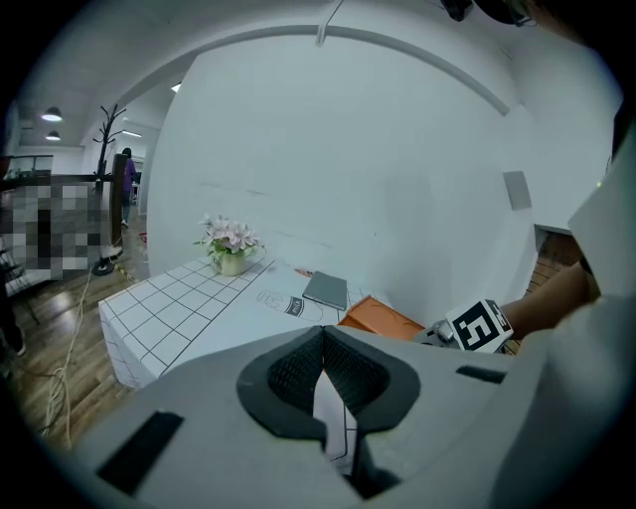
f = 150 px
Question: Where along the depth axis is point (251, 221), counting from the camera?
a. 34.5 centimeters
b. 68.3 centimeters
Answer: b

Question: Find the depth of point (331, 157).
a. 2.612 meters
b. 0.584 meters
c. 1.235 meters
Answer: b

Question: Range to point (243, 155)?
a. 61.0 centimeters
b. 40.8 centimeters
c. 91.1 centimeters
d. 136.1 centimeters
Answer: a

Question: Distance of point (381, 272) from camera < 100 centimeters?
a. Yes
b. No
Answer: a

